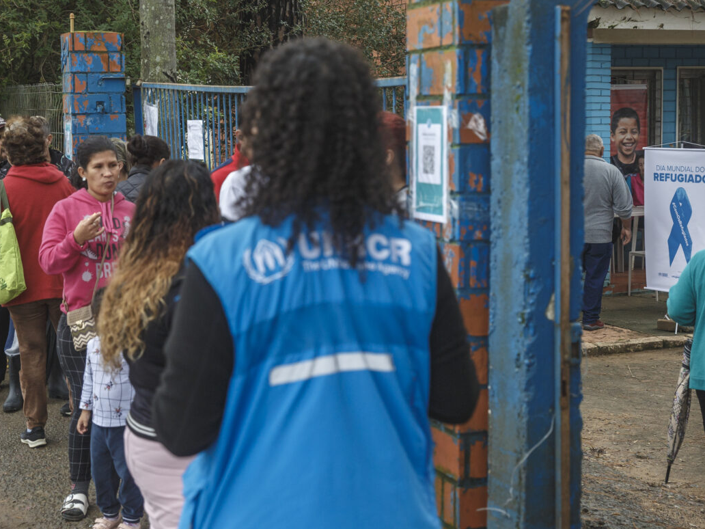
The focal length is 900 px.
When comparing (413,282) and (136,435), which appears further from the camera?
(136,435)

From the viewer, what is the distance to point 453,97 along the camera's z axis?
3333mm

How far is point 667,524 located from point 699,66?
339 inches

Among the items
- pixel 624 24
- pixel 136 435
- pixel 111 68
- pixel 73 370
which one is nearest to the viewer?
pixel 136 435

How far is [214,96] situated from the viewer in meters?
6.63

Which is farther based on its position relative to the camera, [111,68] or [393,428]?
[111,68]

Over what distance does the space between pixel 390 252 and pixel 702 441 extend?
4860 millimetres

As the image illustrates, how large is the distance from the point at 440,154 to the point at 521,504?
4.32ft

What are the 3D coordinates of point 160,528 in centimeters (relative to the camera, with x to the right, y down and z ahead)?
(-67, 92, 310)

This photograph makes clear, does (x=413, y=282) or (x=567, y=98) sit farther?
(x=567, y=98)

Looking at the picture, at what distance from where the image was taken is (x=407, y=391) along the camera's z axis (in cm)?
197

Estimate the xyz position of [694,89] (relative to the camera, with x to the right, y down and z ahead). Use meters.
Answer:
(4.41, -2.26, 11.98)

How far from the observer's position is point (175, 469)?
2987 millimetres

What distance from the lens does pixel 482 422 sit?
348 centimetres

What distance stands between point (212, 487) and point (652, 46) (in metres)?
10.9

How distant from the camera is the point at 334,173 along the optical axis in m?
1.86

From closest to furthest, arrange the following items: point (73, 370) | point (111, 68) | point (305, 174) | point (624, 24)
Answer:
point (305, 174)
point (73, 370)
point (111, 68)
point (624, 24)

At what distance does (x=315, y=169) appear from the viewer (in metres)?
1.85

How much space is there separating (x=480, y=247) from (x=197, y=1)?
832 centimetres

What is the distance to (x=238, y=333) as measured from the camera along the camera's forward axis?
5.96ft

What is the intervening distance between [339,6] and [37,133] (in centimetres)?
890

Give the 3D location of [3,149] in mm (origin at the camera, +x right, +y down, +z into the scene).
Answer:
(-2370, -782, 6003)

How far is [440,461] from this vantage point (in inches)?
141
